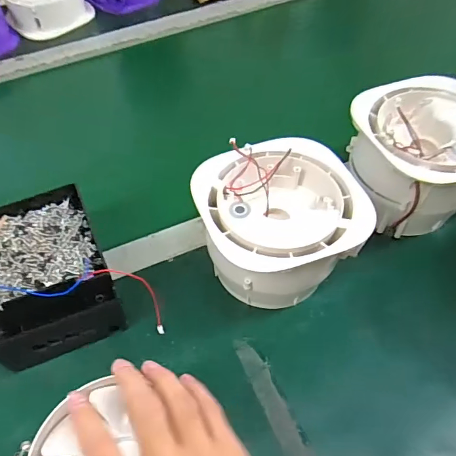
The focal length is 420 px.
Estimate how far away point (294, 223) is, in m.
0.356
